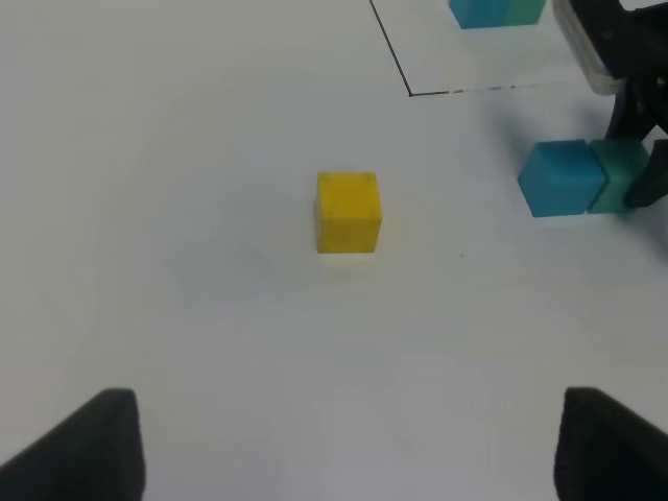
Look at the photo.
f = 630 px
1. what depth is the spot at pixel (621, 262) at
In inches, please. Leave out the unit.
18
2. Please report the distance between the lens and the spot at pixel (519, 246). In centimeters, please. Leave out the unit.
46
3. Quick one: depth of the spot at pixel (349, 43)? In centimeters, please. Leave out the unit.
59
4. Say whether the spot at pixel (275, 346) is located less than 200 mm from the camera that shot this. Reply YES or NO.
NO
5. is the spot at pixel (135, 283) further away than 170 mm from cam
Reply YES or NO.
YES
